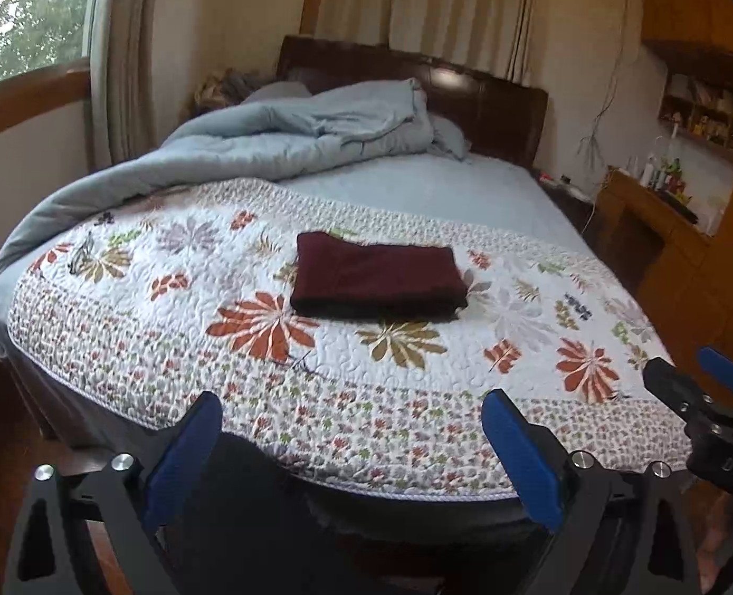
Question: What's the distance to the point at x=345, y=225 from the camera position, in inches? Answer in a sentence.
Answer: From where the picture was taken, the point at x=345, y=225 is about 33.1 inches away.

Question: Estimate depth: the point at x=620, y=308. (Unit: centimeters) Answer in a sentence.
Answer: The point at x=620, y=308 appears at a camera distance of 71.3 centimeters.

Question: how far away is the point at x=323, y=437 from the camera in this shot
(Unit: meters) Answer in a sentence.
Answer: The z-distance from the camera to the point at x=323, y=437 is 0.354 meters.

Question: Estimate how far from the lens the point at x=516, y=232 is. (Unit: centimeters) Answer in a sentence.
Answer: The camera is separated from the point at x=516, y=232 by 98.6 centimeters.

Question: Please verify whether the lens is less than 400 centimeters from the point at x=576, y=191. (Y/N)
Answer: Y

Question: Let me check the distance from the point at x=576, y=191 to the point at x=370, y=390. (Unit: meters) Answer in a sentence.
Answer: The real-world distance between the point at x=576, y=191 and the point at x=370, y=390 is approximately 2.388 meters.

